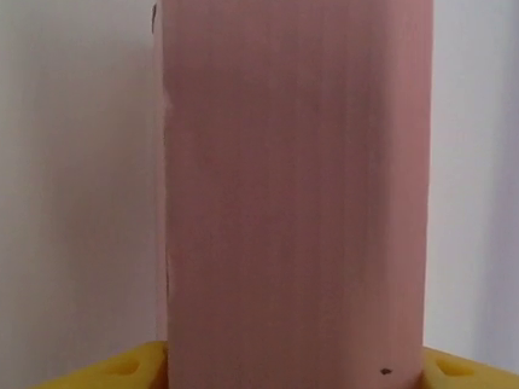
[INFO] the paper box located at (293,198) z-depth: 6.9 cm
